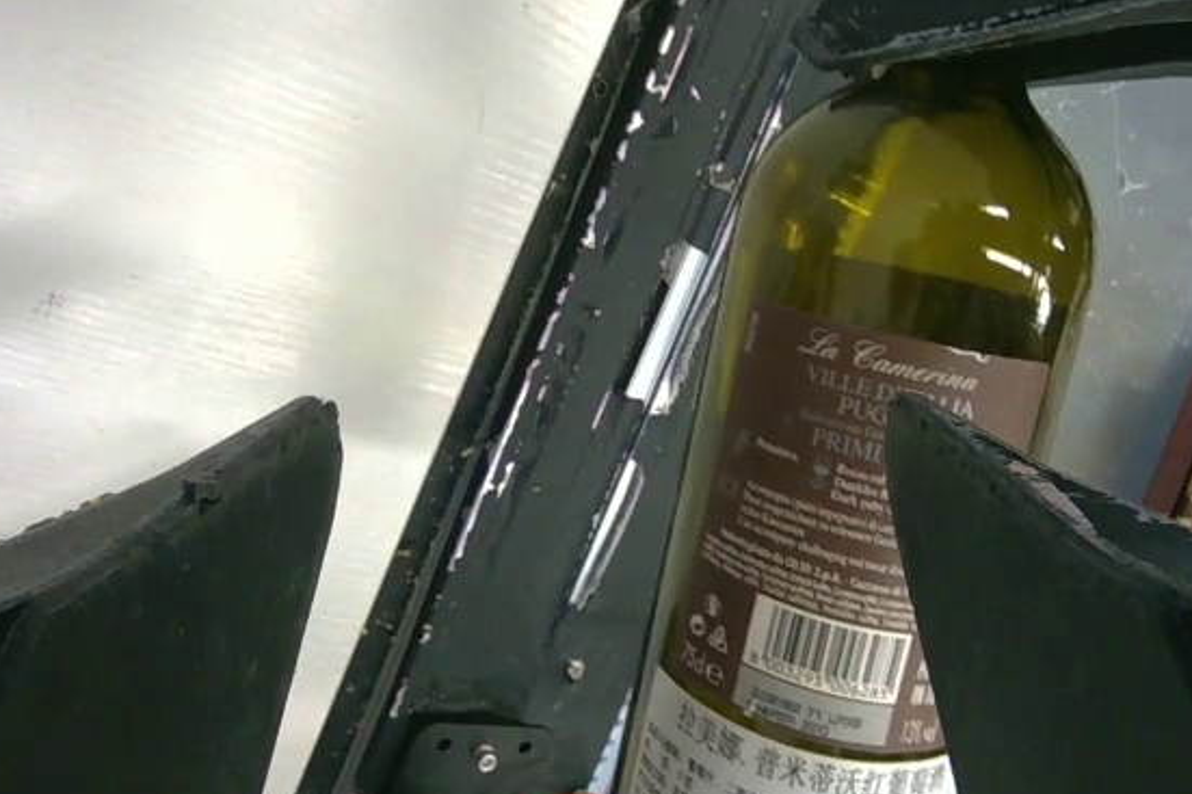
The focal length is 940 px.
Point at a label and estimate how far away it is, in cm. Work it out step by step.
Position in the image: (792, 634)
Endpoints: (800, 731), (900, 337)
Size in the image = sqrt((900 - 800)^2 + (731 - 337)^2) = 406 px
Actual size: about 7.5 cm
Depth = focal length * actual size / size in the image = 940 * 7.5 / 406 = 17.4 cm
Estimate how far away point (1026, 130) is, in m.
0.18
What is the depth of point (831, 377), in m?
0.17
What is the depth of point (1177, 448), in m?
0.60
